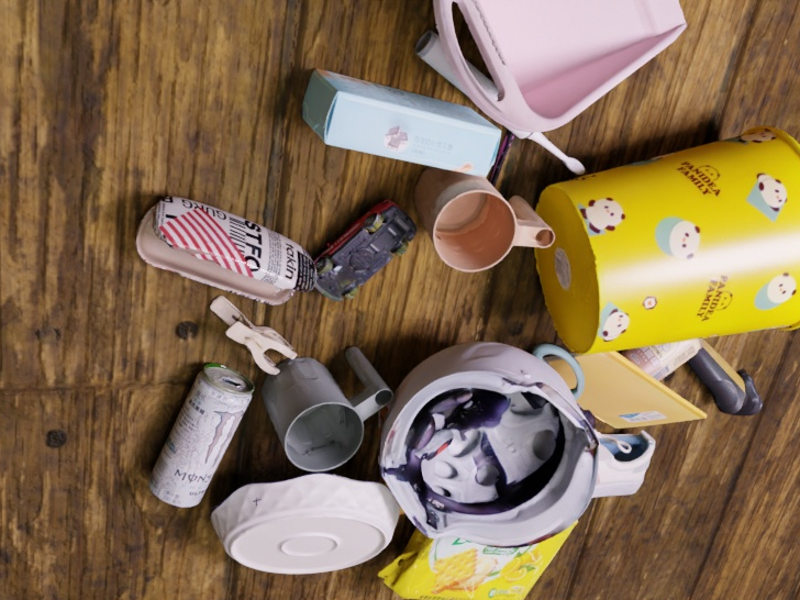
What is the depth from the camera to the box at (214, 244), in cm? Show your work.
Edges: (140, 222), (315, 284)
Real size across the view: about 17.5 cm
Size in the image = sqrt((315 - 140)^2 + (284 - 222)^2) = 186 px
Focal length: about 1010 px
Depth = focal length * real size / size in the image = 1010 * 17.5 / 186 = 95.0 cm
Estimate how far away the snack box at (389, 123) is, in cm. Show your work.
Edges: (303, 101), (498, 150)
Real size across the view: about 19.0 cm
Size in the image = sqrt((498 - 303)^2 + (150 - 101)^2) = 201 px
Depth = focal length * real size / size in the image = 1010 * 19.0 / 201 = 95.5 cm
